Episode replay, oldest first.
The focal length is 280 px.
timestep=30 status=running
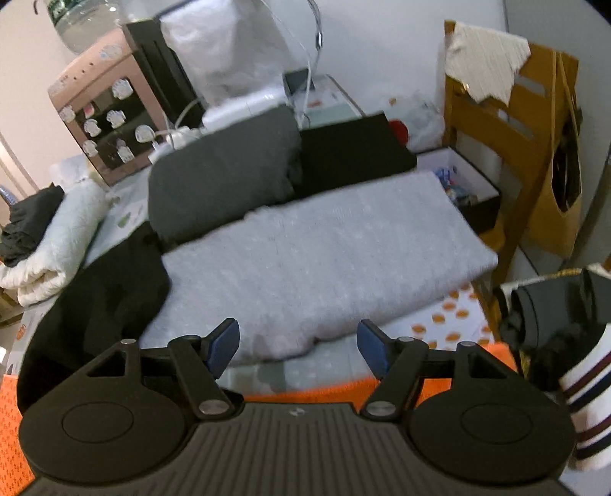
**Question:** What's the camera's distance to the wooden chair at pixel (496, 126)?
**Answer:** About 517 mm.

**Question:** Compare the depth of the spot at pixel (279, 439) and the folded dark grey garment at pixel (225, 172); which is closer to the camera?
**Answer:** The spot at pixel (279, 439).

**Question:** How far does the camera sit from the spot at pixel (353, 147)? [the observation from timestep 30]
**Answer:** About 282 mm.

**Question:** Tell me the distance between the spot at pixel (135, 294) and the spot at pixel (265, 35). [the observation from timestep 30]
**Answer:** About 439 mm.

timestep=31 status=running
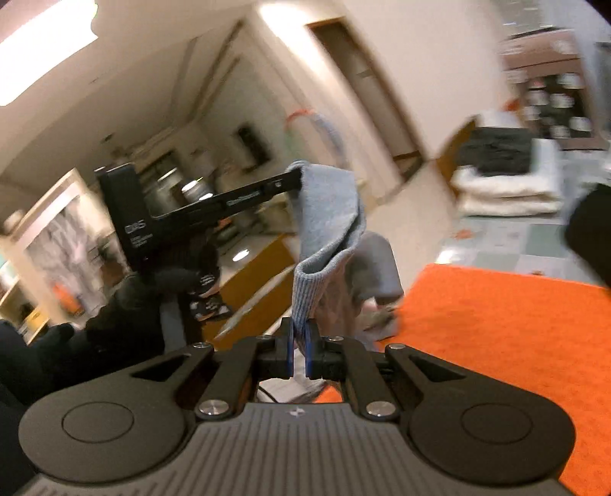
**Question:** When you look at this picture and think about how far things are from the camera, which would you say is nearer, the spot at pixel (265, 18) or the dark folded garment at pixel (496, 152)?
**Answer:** The dark folded garment at pixel (496, 152).

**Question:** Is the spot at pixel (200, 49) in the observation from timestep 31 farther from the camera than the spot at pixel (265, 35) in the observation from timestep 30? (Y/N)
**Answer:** Y.

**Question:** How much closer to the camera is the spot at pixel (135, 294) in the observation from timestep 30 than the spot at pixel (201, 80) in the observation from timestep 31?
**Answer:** 3119 mm.

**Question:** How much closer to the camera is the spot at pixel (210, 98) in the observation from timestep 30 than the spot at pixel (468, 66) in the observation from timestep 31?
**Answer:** 319 mm.

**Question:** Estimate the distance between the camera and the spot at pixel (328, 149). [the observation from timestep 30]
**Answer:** About 283 mm.

